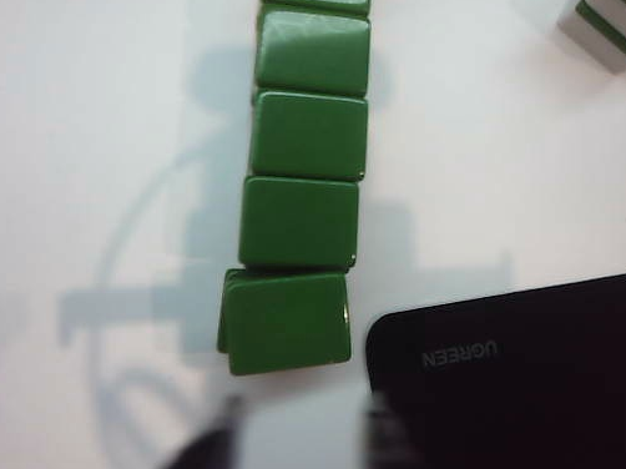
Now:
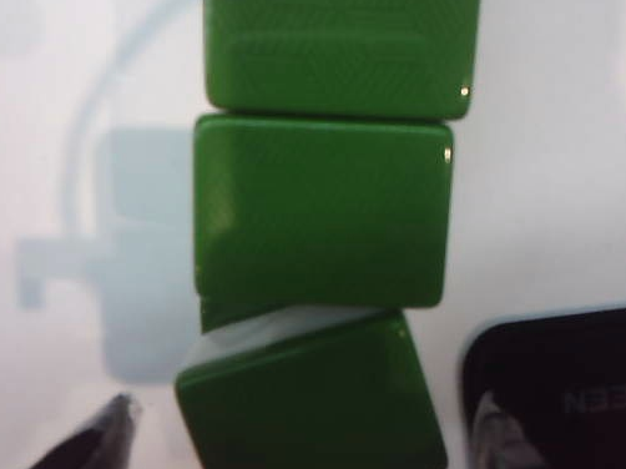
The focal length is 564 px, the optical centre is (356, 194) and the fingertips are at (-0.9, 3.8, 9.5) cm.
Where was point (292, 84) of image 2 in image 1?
[290, 162]
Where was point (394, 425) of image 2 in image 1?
[335, 326]
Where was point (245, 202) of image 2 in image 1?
[266, 215]
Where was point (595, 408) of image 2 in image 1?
[440, 363]
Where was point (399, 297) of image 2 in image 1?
[337, 259]
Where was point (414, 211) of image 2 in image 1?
[343, 219]
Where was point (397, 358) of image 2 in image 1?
[336, 290]
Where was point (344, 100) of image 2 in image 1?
[312, 170]
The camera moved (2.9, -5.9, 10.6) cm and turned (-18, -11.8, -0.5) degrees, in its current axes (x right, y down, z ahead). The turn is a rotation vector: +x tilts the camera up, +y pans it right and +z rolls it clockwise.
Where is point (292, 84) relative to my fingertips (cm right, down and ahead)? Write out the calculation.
Match in image 1: (290, 162)
Lens distortion: small
Without the rotation = (290, 162) rotated by (18, 11.8, 0.5) degrees = (408, -26)
Shift in x = 408 − 292 = 116 px
Pixels from centre = 408 − 356 = 52 px
Depth = (focal length × move right − pixels from centre × move ahead) ÷ shift = (564 × 2.9 − 52 × 10.6) ÷ 116 = (1635.6 − 551.2) ÷ 116 = 1084.4 ÷ 116 = 9.3 cm
Right of the camera = (x − centre x) × depth ÷ focal length = (292 − 356) × 9.3 ÷ 564 = -1.1 cm
Down from the camera = (y − centre y) × depth ÷ focal length = (84 − 194) × 9.3 ÷ 564 = -1.8 cm
Offset = (right, down, depth) − fingertips = (-1.1, -1.8, 9.3) − (-0.9, 3.8, 9.5) = (-0.2, -5.6, -0.2) cm
Between the fingers? no
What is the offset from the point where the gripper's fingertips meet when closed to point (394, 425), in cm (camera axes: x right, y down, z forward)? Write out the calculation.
Match in image 1: (335, 326)
Lens distortion: small
Without the rotation = (335, 326) rotated by (18, 11.8, 0.5) degrees = (452, 147)
Shift in y = 147 − 425 = -278 px
Pixels from centre = 147 − 194 = -47 px
Depth = (focal length × move down − pixels from centre × move ahead) ÷ shift = (564 × (-5.9) − (-47) × 10.6) ÷ (-278) = (-3327.6 − (-498.2)) ÷ (-278) = -2829.4 ÷ (-278) = 10.2 cm
Right of the camera = (x − centre x) × depth ÷ focal length = (394 − 356) × 10.2 ÷ 564 = 0.7 cm
Down from the camera = (y − centre y) × depth ÷ focal length = (425 − 194) × 10.2 ÷ 564 = 4.2 cm
Offset = (right, down, depth) − fingertips = (0.7, 4.2, 10.2) − (-0.9, 3.8, 9.5) = (1.6, 0.4, 0.7) cm
Between the fingers? yes
